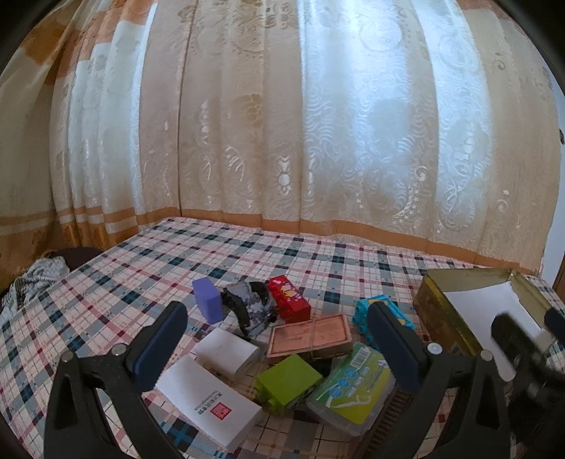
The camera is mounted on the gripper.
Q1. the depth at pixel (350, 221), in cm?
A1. Around 43.6 centimeters.

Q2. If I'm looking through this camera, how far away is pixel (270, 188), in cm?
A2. Around 43.2 centimeters.

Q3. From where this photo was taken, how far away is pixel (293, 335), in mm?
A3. Around 184 millimeters.

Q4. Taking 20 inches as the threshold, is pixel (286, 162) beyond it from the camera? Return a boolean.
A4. False

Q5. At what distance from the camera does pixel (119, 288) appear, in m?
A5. Around 0.251 meters.

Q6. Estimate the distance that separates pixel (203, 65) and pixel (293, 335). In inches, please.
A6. Around 20.9 inches.

